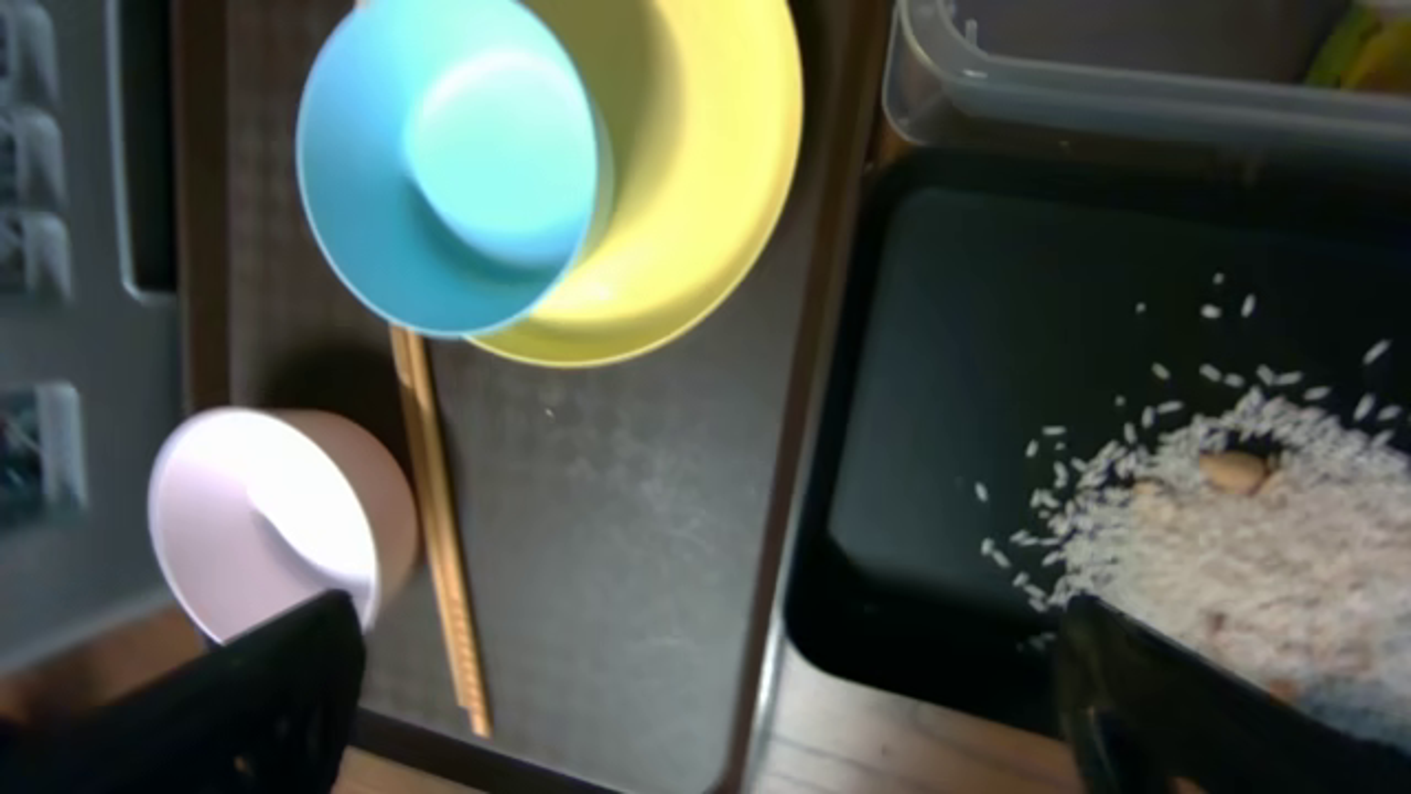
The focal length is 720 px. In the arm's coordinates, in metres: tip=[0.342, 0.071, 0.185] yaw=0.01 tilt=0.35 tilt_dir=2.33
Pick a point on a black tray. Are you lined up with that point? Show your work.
Black tray: at (1017, 252)
Where the gripper would land: (819, 401)
Gap right in the image ≈ 0.068 m
Gap up in the image ≈ 0.056 m
Image right, in the arm's axes = (cos(yaw), sin(yaw)) = (cos(0.01), sin(0.01)) = (1.000, 0.010)
Image up, in the arm's axes = (-sin(yaw), cos(yaw)) = (-0.010, 1.000)
Move = gap right × image right + gap up × image up = 0.068 × (1.000, 0.010) + 0.056 × (-0.010, 1.000) = (0.067, 0.057) m
Goal = tip + move = (0.342, 0.071) + (0.067, 0.057) = (0.409, 0.128) m
Distance to move = √(0.067² + 0.057²) = 0.088 m
Lined up (within 0.02 m)? 0.088 ≥ 0.02, so no
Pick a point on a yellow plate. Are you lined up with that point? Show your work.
Yellow plate: at (688, 62)
Where the gripper would land: (819, 401)
Gap right in the image ≈ -0.051 m
Gap up in the image ≈ 0.126 m
Image right, in the arm's axes = (cos(yaw), sin(yaw)) = (cos(0.01), sin(0.01)) = (1.000, 0.010)
Image up, in the arm's axes = (-sin(yaw), cos(yaw)) = (-0.010, 1.000)
Move = gap right × image right + gap up × image up = -0.051 × (1.000, 0.010) + 0.126 × (-0.010, 1.000) = (-0.052, 0.125) m
Goal = tip + move = (0.342, 0.071) + (-0.052, 0.125) = (0.290, 0.196) m
Distance to move = √((-0.052)² + 0.125²) = 0.135 m
Lined up (within 0.02 m)? 0.135 ≥ 0.02, so no
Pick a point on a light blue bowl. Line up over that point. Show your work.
Light blue bowl: at (453, 151)
Where the gripper would land: (819, 401)
Gap right in the image ≈ -0.153 m
Gap up in the image ≈ 0.099 m
Image right, in the arm's axes = (cos(yaw), sin(yaw)) = (cos(0.01), sin(0.01)) = (1.000, 0.010)
Image up, in the arm's axes = (-sin(yaw), cos(yaw)) = (-0.010, 1.000)
Move = gap right × image right + gap up × image up = -0.153 × (1.000, 0.010) + 0.099 × (-0.010, 1.000) = (-0.154, 0.097) m
Goal = tip + move = (0.342, 0.071) + (-0.154, 0.097) = (0.188, 0.168) m
Distance to move = √((-0.154)² + 0.097²) = 0.182 m
Already lined up (within 0.02 m)? 0.182 ≥ 0.02, so no
